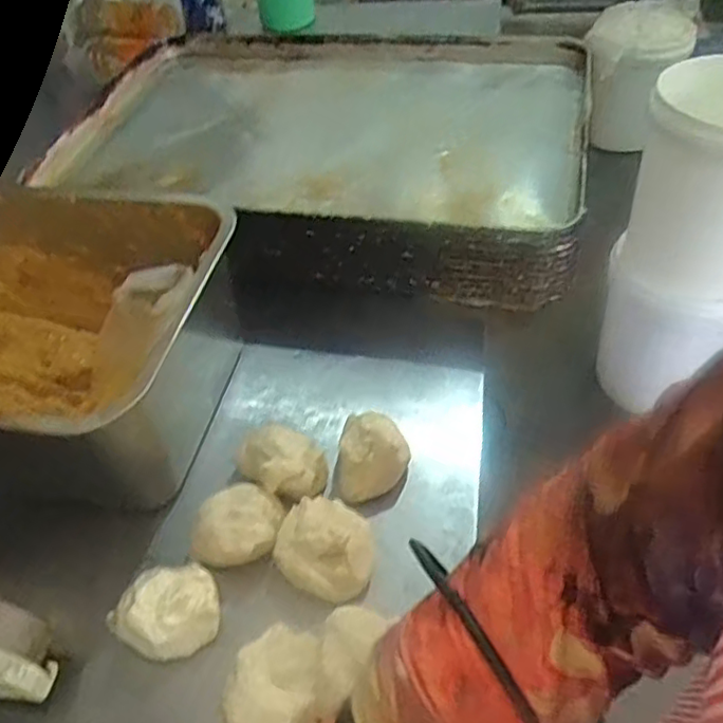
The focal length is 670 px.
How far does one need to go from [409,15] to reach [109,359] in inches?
38.78

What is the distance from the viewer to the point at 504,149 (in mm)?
737

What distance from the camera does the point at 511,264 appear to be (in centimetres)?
62.1

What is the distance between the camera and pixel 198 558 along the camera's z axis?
50.6 cm

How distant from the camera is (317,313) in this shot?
28.47 inches

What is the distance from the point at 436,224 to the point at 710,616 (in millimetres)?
432

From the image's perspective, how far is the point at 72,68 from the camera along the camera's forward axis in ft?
3.569

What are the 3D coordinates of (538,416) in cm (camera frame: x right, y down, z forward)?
(44.7, 14.0, 168.2)

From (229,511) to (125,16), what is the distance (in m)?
1.020

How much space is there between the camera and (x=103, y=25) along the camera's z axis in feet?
3.851

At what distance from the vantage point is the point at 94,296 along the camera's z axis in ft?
2.199

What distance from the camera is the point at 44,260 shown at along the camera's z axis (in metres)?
0.668

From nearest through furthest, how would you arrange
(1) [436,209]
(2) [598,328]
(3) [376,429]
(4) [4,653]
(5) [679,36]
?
1. (4) [4,653]
2. (3) [376,429]
3. (1) [436,209]
4. (2) [598,328]
5. (5) [679,36]

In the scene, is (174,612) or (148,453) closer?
(174,612)

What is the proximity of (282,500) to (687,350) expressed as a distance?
1.224 meters

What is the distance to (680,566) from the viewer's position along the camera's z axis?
22.8 cm

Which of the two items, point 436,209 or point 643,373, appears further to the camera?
point 643,373

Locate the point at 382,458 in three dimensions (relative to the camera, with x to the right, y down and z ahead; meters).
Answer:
(0.016, 0.076, 0.526)

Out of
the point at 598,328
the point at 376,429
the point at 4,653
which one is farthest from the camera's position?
the point at 598,328

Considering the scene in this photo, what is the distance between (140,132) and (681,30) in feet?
6.182

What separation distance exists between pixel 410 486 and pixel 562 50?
0.580 metres

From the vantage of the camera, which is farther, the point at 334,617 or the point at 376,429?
the point at 376,429

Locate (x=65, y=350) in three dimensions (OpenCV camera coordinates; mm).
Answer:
(-270, -10, 605)
